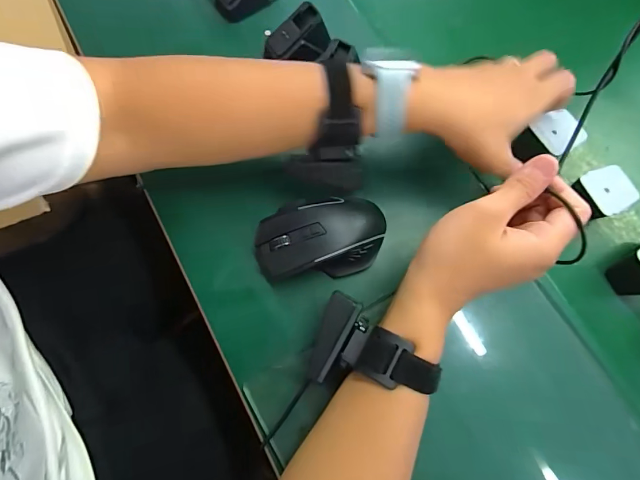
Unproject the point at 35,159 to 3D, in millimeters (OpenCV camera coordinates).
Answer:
(-175, -50, 230)

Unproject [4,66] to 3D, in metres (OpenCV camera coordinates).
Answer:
(-0.182, -0.100, 0.216)

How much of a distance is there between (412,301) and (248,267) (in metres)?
0.163

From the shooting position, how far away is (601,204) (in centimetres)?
34.0

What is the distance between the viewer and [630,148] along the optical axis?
469 millimetres

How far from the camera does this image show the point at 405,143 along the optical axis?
386 millimetres

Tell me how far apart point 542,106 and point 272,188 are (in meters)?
0.251

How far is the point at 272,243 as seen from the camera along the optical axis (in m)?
0.333

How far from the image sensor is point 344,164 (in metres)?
0.324

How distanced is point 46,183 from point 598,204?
442 millimetres

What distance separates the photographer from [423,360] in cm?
25.9

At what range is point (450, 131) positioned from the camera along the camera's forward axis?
0.295m

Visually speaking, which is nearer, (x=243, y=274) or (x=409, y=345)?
(x=409, y=345)

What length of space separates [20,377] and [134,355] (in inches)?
5.10

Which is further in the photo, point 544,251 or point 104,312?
point 104,312

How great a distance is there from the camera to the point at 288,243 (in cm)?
32.8

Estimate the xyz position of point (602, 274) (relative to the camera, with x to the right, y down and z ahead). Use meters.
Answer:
(0.275, 0.034, 0.363)

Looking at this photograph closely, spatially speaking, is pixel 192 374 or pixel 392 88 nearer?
pixel 392 88

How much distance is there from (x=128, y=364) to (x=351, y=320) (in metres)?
0.337

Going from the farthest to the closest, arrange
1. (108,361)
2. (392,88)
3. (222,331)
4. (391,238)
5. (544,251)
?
1. (108,361)
2. (391,238)
3. (222,331)
4. (392,88)
5. (544,251)

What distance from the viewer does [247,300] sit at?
13.74 inches

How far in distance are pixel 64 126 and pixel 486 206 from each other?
27.5 cm

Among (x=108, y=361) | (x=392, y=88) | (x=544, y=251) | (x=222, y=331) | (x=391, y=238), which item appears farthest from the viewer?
(x=108, y=361)
